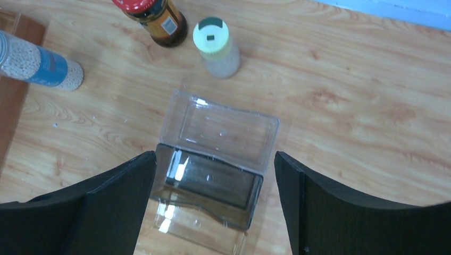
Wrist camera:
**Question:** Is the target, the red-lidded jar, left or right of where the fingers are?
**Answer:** Left.

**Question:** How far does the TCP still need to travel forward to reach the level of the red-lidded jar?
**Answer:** 22.7 cm.

